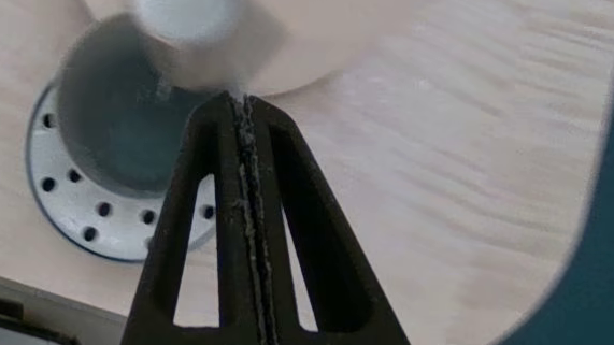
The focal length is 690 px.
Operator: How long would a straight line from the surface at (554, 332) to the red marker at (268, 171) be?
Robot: I can't spot any red marker.
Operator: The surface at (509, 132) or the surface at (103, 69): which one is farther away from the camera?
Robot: The surface at (509, 132) is the more distant one.
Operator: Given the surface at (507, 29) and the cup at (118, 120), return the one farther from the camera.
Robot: It's the surface at (507, 29).
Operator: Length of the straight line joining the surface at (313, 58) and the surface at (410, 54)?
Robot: The distance is about 5.5 inches.
